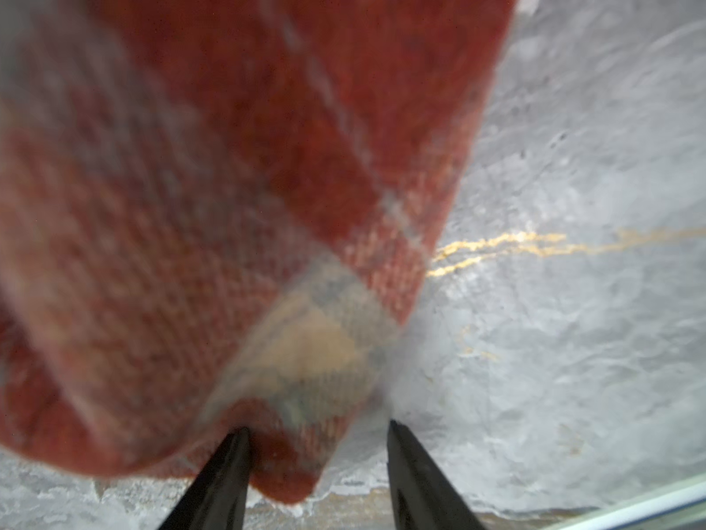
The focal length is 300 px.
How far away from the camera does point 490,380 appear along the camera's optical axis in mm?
95

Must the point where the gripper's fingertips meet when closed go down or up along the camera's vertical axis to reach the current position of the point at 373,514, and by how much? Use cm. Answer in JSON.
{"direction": "down", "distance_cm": 3.5}

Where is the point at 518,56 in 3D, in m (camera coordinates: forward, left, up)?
(0.071, -0.036, 0.043)

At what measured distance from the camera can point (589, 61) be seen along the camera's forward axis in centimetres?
7.2

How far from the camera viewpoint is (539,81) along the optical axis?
0.237 ft

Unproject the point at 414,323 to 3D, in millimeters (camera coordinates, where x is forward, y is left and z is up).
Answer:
(89, -17, -16)

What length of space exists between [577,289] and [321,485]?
10.2 cm

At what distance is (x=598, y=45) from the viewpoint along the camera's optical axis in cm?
7.1

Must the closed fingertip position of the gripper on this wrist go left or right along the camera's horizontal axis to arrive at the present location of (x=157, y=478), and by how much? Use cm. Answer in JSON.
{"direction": "left", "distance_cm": 6.6}

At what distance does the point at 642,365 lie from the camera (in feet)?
0.308

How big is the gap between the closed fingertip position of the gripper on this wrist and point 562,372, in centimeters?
7.6

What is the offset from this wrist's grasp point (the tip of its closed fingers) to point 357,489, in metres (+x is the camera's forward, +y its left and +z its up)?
(0.014, -0.013, -0.024)

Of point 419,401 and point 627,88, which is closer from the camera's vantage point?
point 627,88

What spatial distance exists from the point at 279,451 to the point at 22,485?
0.412ft

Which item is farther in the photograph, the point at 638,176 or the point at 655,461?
the point at 655,461

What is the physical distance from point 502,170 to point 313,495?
119mm

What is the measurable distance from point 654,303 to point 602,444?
0.045m

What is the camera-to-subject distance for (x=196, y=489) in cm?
6.4

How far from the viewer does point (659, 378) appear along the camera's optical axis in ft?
0.312

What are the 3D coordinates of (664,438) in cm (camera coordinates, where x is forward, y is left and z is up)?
(10.1, -9.4, -4.9)

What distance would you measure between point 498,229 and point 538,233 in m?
0.010

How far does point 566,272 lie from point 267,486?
0.109 meters

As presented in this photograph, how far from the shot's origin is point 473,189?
79mm

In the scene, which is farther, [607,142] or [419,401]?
[419,401]

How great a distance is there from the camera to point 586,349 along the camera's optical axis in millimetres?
92
